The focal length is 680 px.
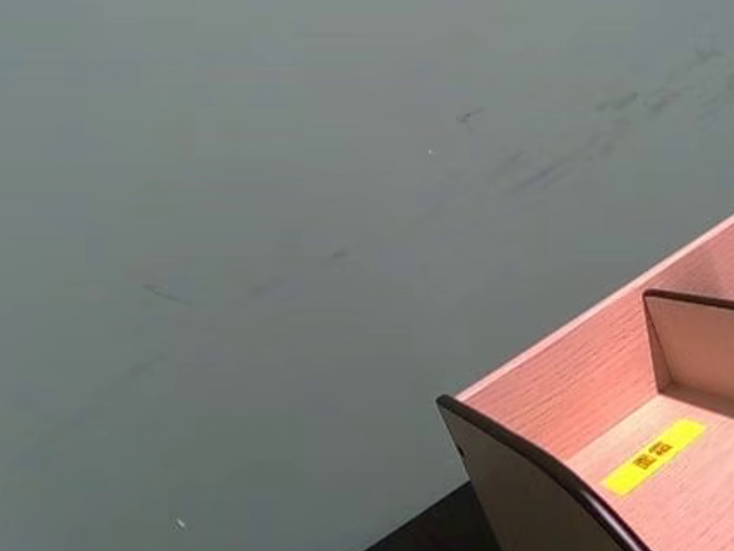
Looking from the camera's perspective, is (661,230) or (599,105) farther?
(661,230)

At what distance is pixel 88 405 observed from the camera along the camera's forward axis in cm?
38.8

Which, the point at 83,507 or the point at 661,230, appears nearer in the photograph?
the point at 83,507

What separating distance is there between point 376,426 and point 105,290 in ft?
0.602

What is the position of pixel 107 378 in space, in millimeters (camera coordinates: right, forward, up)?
(-142, 387, -56)

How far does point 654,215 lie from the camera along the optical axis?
1.528ft

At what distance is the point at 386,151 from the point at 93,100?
0.528 ft

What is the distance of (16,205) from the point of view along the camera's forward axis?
354mm

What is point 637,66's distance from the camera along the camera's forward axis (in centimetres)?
43.5

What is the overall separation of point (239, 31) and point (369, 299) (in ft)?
0.564

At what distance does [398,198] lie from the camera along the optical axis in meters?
0.410

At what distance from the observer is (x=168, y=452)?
1.334 ft

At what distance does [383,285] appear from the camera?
0.420m

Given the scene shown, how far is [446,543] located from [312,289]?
16.8 centimetres

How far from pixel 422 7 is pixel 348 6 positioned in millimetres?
45

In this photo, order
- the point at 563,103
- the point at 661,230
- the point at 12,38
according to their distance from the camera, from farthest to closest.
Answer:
the point at 661,230
the point at 563,103
the point at 12,38

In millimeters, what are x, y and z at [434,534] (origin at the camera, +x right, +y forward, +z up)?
(41, 412, -155)

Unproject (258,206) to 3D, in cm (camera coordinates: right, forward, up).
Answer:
(-6.1, 38.8, 3.9)

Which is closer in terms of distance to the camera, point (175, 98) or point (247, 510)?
point (175, 98)

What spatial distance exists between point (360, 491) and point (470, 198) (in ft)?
0.663

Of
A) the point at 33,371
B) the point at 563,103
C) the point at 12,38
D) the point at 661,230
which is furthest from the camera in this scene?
the point at 661,230

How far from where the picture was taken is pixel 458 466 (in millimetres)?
463

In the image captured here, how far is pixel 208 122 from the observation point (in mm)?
370
